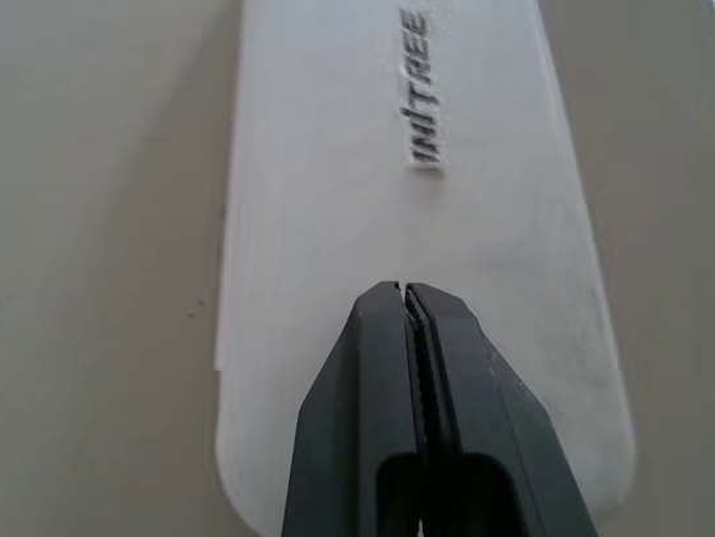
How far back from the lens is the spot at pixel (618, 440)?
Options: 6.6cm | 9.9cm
9.9cm
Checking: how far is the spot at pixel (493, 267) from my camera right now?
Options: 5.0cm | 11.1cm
11.1cm
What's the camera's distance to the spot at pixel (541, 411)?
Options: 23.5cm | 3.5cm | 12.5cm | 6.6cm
6.6cm
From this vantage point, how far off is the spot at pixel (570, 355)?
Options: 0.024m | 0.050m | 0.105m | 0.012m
0.105m
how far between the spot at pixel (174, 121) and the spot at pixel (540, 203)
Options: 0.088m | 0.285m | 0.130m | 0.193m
0.088m
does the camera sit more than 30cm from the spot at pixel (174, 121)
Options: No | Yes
No
